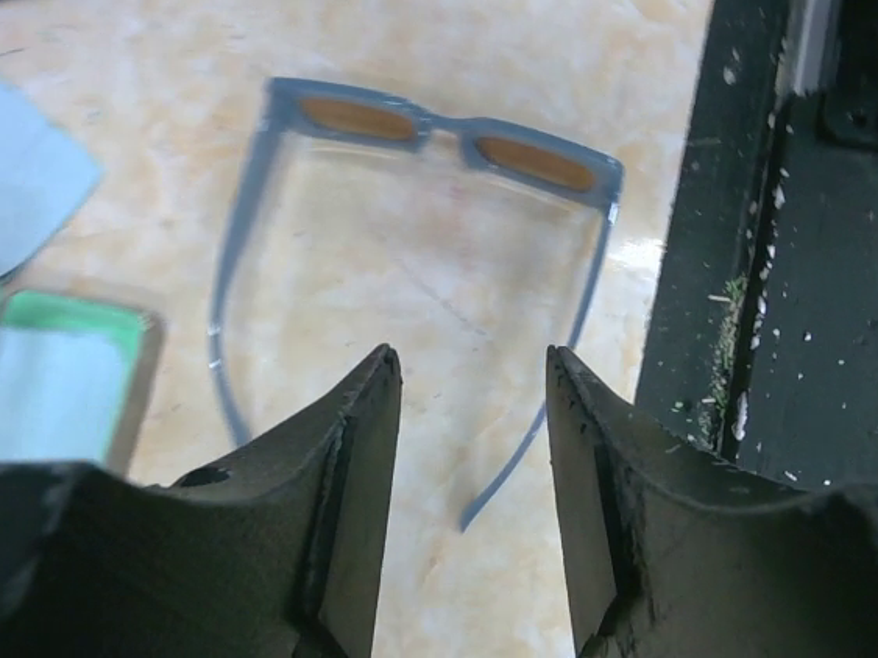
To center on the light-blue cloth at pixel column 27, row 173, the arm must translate left.
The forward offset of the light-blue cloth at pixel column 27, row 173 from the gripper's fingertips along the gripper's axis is 137 mm.
